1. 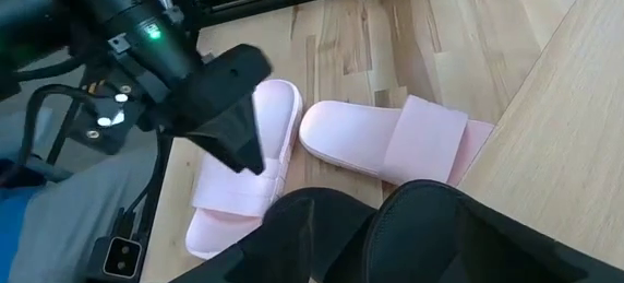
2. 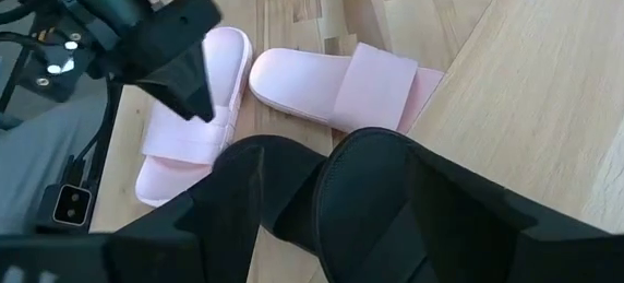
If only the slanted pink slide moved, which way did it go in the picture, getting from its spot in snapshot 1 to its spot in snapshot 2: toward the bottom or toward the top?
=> Toward the top.
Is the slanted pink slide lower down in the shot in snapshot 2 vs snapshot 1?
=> No.
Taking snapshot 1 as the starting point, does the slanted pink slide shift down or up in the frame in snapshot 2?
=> Up.
